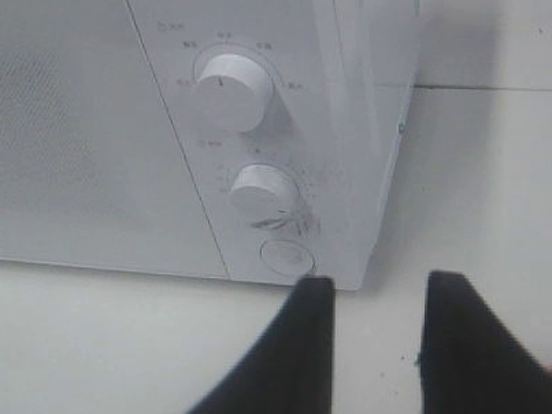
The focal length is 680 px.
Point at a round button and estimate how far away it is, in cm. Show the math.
Pixel: (234, 89)
Edges: (198, 78), (268, 105)
Span in the image = sqrt((268 - 198)**2 + (105 - 78)**2) = 75 px
Physical span ~ 3.6 cm
Depth = focal length * physical span / span in the image = 680 * 3.6 / 75 = 32.6 cm
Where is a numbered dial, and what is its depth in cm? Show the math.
Pixel: (265, 193)
Edges: (239, 173), (291, 216)
Span in the image = sqrt((291 - 239)**2 + (216 - 173)**2) = 67 px
Physical span ~ 3.7 cm
Depth = focal length * physical span / span in the image = 680 * 3.7 / 67 = 37.6 cm
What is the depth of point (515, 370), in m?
0.085
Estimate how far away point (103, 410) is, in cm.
42.2
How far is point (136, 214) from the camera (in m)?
0.437
